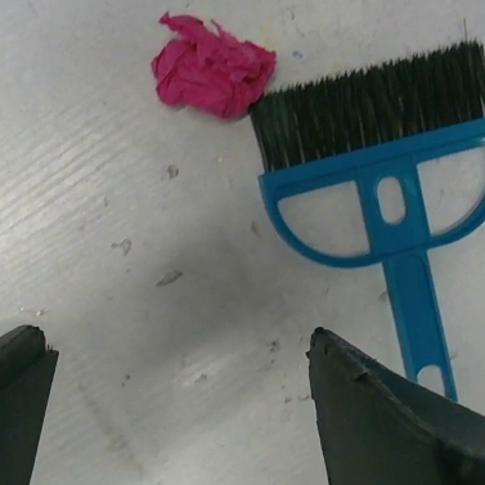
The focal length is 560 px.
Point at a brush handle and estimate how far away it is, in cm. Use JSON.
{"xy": [416, 309], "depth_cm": 24.7}
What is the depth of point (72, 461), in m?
0.244
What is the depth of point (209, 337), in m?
0.243
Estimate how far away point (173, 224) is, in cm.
23.6
